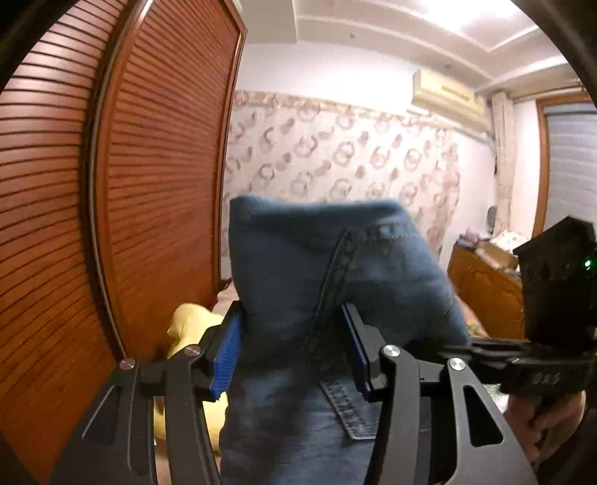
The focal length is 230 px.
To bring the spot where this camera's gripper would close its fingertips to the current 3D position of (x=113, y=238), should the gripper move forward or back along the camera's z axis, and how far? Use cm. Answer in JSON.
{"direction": "forward", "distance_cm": 26.3}

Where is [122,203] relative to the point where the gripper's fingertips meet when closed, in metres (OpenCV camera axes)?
(-0.386, -0.141, 0.277)

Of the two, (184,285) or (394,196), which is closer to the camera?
(184,285)

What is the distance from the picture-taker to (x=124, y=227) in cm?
42.8

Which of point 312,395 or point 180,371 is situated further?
point 312,395

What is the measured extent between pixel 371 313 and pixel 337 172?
1800mm

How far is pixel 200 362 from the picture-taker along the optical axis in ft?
0.230

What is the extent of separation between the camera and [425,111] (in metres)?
1.506

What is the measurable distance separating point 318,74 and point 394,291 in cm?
204.2

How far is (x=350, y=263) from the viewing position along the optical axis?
4.39 inches

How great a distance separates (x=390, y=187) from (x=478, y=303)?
1.230 m

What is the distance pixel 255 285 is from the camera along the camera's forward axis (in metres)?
0.115

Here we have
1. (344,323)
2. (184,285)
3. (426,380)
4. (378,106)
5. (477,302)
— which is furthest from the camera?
(378,106)

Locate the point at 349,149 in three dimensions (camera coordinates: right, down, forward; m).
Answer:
(0.454, -0.822, 1.700)

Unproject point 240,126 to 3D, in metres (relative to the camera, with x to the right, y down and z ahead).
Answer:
(-0.448, -1.043, 1.704)

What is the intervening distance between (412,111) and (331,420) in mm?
2166

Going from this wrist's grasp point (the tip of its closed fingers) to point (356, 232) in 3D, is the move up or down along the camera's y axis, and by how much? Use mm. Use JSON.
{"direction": "up", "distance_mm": 43}

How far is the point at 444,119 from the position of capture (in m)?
1.509

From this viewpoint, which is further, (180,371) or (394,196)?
(394,196)

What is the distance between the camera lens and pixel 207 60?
584mm

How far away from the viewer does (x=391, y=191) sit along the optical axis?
69.13 inches

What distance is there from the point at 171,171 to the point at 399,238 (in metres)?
0.677

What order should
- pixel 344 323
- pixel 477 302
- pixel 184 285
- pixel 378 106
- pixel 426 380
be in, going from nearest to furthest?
pixel 426 380
pixel 344 323
pixel 184 285
pixel 477 302
pixel 378 106

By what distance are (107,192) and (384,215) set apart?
504 mm

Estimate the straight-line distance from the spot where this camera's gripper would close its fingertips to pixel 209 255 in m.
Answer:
0.915

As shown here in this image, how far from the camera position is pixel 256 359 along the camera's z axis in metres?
0.120

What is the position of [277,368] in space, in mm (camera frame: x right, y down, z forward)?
(-9, 68, 120)
